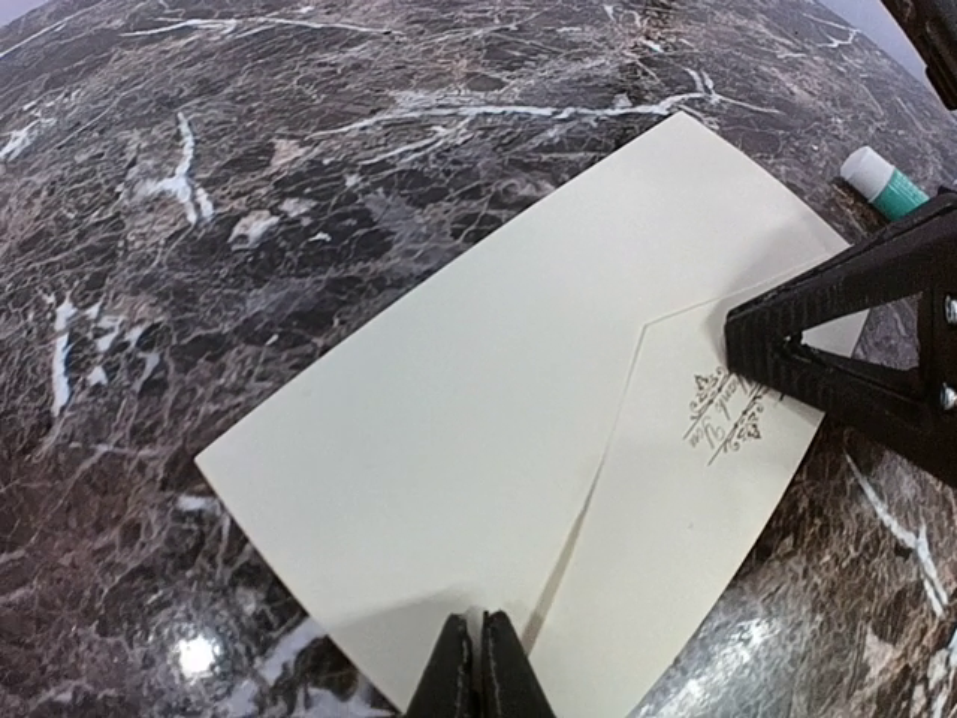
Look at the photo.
Query: If a tool sits on the right side of the small white cap located at (869, 172) in the camera's view and pushes it sideways, will the small white cap located at (869, 172) move away from the gripper?
Result: no
Query: In this photo, which way should my eyes move to go from the small white cap located at (869, 172) to the envelope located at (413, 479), right or left?
Result: left
Query: After applying np.flipud to the image, which would appear lower, the small white cap located at (869, 172) or the envelope?
Result: the small white cap
Query: Scanning this photo from top to bottom, which do you reach first, the envelope or the small white cap located at (869, 172)?
Result: the small white cap
Query: Sorting items by how far they are from the camera, closest first, does the small white cap located at (869, 172) come after the envelope?
Result: yes
